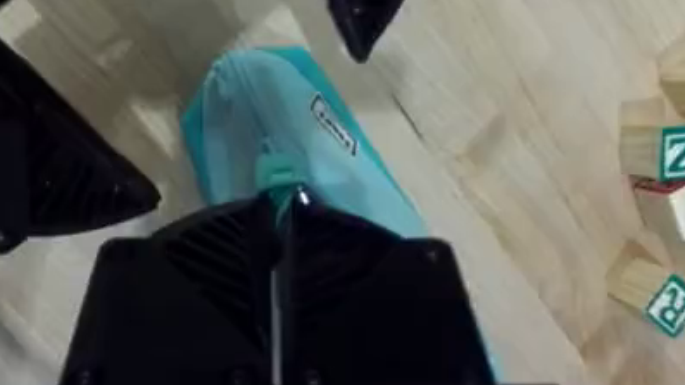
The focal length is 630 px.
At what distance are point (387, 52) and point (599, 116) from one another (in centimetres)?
13.6

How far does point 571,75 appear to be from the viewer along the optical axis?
0.378 m

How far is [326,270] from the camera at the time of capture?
6.63 inches

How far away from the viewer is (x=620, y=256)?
0.408 meters

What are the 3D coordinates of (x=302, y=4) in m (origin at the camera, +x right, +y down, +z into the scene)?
(-0.021, -0.099, 0.327)

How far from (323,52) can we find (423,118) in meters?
0.068

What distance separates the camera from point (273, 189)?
20.0cm

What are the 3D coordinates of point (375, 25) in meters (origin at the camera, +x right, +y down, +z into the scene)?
(0.012, -0.061, 0.229)

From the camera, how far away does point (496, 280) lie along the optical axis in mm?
388

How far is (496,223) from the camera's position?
0.381 metres

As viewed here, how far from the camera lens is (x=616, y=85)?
38.7cm

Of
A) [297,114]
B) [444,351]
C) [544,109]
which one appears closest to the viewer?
[444,351]

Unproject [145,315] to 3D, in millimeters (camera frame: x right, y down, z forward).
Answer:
(-45, 28, 143)

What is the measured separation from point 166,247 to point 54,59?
18.0cm

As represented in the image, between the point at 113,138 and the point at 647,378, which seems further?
the point at 647,378

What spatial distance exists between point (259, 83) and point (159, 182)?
9.1cm

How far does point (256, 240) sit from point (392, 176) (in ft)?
0.620

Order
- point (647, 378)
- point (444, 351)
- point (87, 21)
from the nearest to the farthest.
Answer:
point (444, 351) → point (87, 21) → point (647, 378)

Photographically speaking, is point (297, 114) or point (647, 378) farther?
point (647, 378)

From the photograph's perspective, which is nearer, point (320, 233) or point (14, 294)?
point (320, 233)

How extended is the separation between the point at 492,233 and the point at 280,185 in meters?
0.211

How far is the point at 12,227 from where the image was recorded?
0.593ft

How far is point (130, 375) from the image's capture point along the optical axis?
0.410ft
